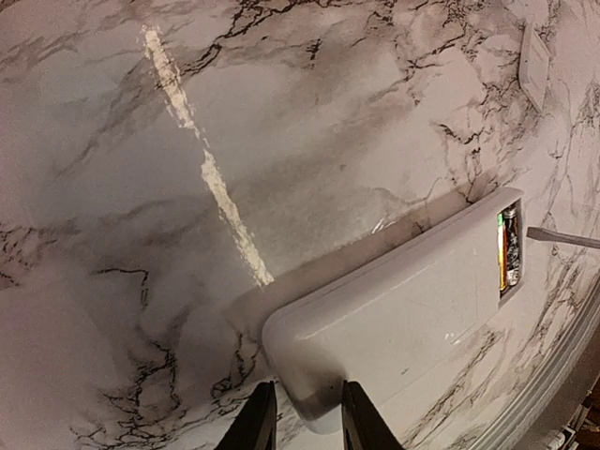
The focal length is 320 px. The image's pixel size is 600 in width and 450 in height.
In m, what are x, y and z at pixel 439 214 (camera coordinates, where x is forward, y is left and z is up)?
(0.121, -0.054, 0.007)

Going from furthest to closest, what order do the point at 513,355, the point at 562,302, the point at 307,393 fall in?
the point at 562,302
the point at 513,355
the point at 307,393

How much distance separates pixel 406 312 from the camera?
3.86 inches

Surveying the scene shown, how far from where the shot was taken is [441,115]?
112mm

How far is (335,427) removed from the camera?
0.316 ft

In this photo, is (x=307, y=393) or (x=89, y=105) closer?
(x=89, y=105)

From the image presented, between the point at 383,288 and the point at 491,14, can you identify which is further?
the point at 491,14

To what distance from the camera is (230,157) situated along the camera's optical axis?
0.084 meters

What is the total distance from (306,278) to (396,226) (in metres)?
0.039

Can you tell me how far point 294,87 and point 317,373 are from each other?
8.5 cm

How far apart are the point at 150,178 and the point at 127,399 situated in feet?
0.238

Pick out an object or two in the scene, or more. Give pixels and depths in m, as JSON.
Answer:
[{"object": "batteries", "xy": [507, 248], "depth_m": 0.126}]

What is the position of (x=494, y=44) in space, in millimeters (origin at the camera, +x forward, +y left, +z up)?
(120, -95, 94)

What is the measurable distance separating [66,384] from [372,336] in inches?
4.02

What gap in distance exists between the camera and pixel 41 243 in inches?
2.61

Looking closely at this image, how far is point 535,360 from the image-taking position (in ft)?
0.704

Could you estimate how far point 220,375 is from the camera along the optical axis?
0.096 metres

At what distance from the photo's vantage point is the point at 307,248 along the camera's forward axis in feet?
0.326
